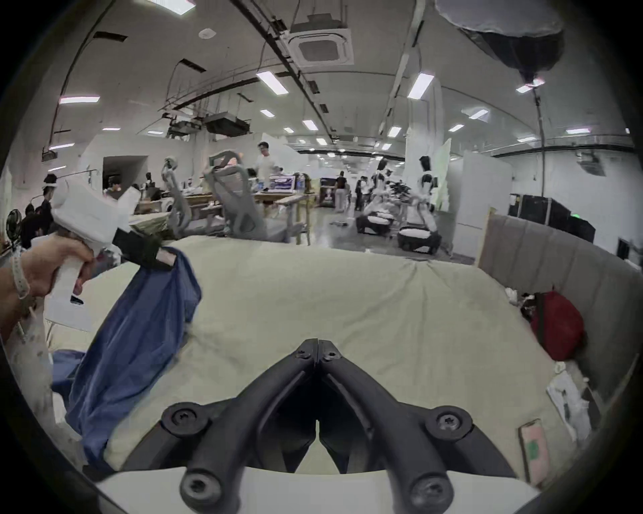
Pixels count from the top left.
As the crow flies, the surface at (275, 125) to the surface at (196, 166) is 3.58 m.
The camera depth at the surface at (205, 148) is 5.88 m.
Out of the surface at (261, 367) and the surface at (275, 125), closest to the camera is the surface at (261, 367).
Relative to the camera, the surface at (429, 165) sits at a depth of 2.48 m.
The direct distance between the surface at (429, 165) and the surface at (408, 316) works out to 2.95 m.
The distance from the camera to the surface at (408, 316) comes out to 0.50 m.
